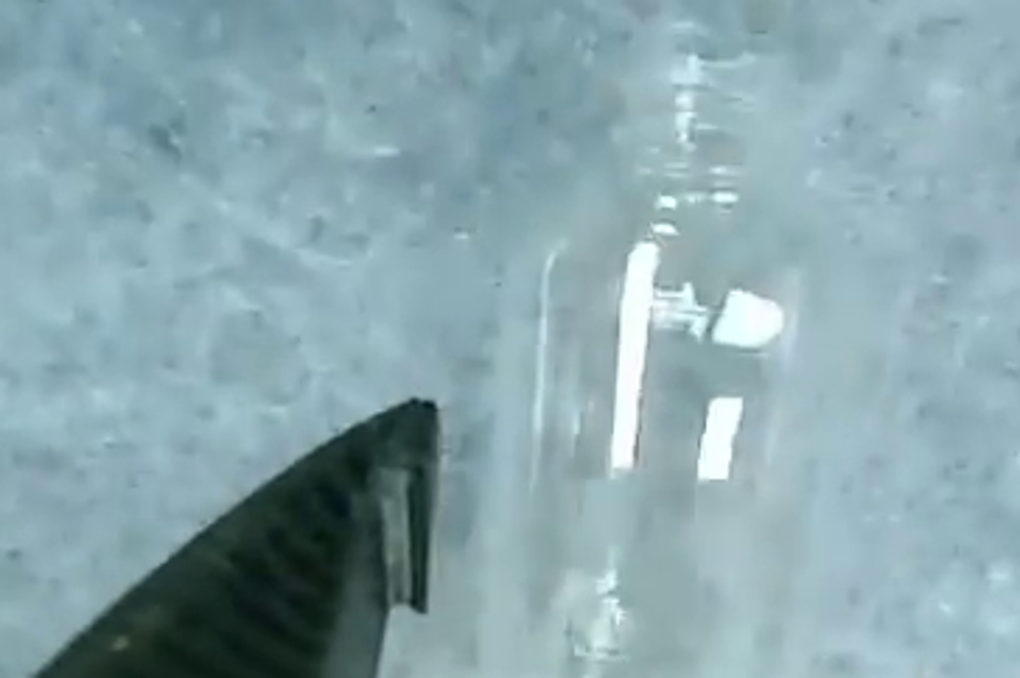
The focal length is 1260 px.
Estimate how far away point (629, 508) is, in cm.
17.8
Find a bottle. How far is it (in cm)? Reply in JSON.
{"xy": [671, 390], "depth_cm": 17.1}
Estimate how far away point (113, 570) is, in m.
0.18
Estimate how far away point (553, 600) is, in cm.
18.4
